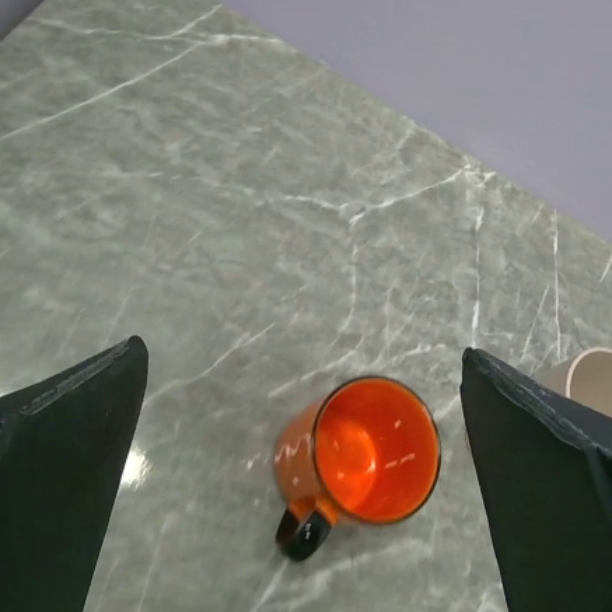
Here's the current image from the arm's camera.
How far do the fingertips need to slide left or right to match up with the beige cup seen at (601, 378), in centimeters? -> 20.8 centimeters right
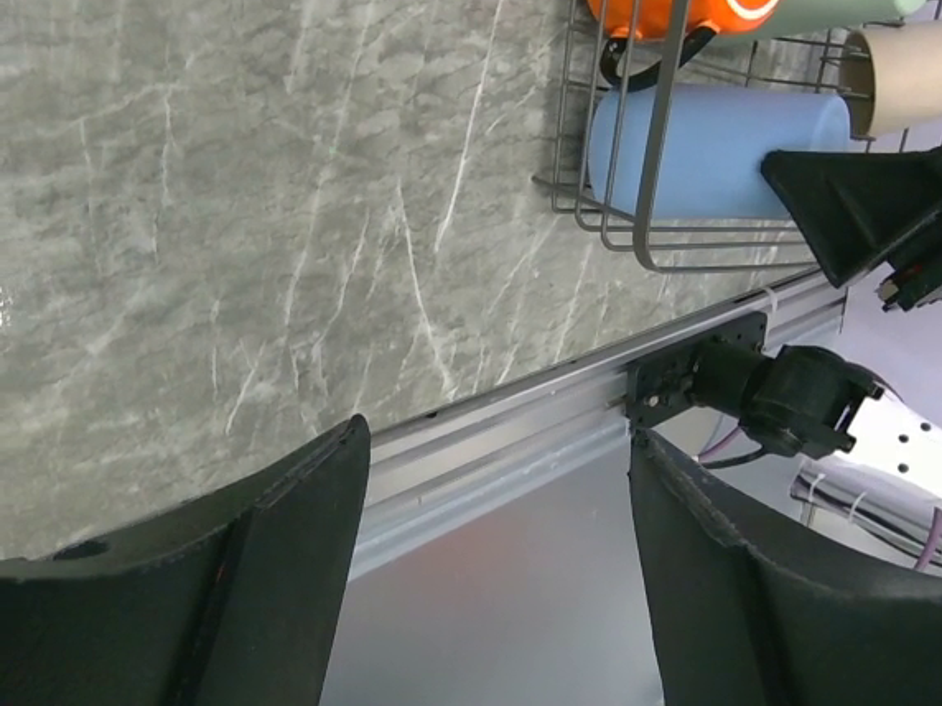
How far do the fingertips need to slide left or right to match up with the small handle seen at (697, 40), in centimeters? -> 9.3 centimeters right
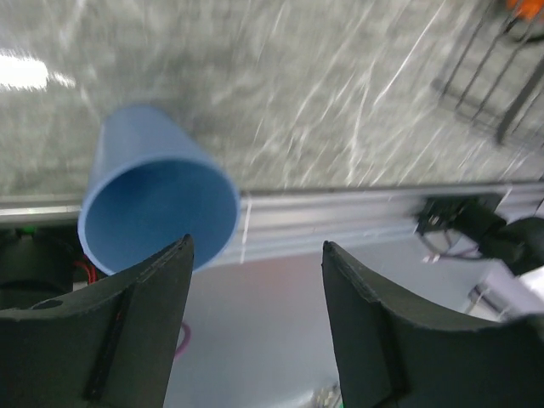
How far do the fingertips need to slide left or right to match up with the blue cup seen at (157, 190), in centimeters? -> 9.0 centimeters left
